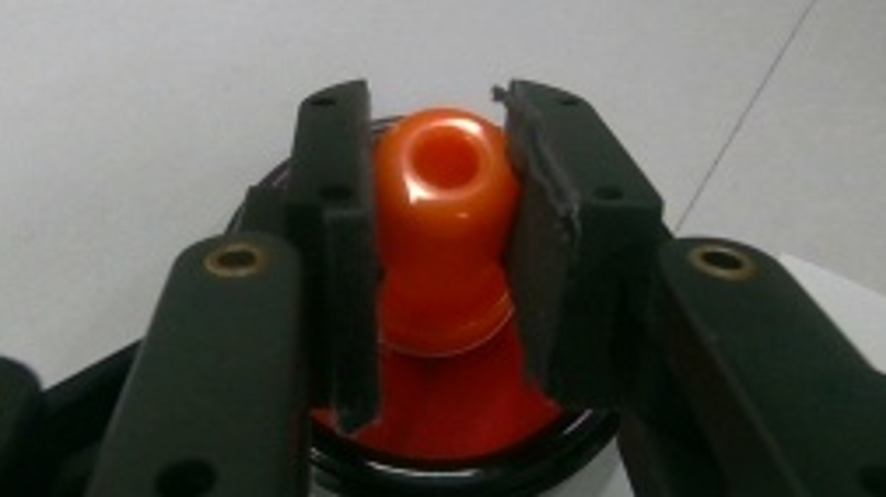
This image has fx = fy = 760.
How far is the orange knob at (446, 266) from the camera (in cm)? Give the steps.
Real span ≈ 3.3 cm
Endpoints: (446, 110), (446, 355)
Span in pixels = 355 − 110 = 245 px
Depth = focal length × real span ÷ span in pixels = 760 × 3.3 ÷ 245 = 10.2 cm
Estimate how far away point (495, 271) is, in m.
0.102
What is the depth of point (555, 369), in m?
0.084
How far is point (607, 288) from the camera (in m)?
0.079
